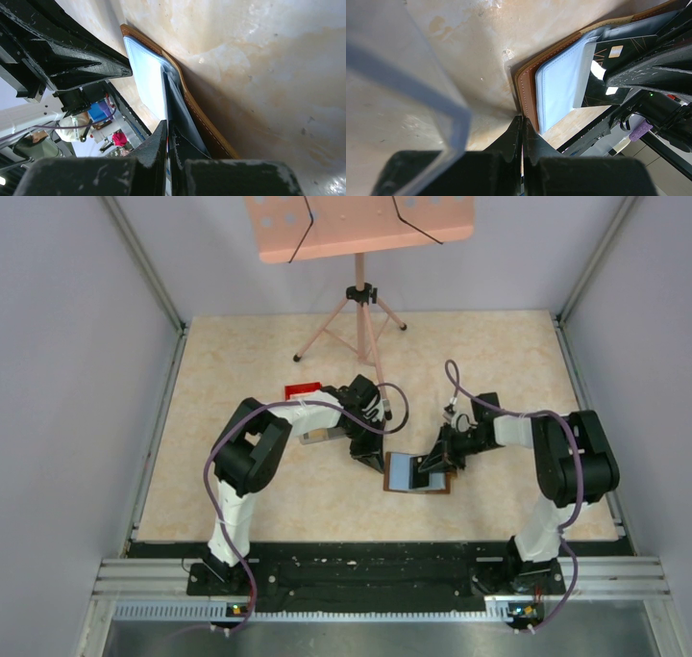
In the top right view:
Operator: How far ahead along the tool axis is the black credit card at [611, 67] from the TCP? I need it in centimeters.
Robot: Something like 3.5cm.
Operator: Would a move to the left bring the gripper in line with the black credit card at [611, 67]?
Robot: no
